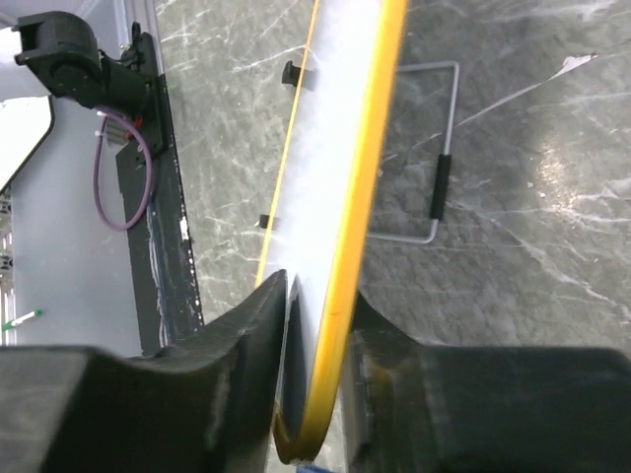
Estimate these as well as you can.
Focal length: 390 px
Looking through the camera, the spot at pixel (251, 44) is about 0.455 metres away.
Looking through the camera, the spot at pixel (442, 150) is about 0.319 metres away.
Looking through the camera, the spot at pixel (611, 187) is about 0.255 metres away.
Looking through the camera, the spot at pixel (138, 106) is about 0.530 metres away.
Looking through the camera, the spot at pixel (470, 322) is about 0.293 metres away.
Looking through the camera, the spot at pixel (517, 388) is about 0.032 metres away.
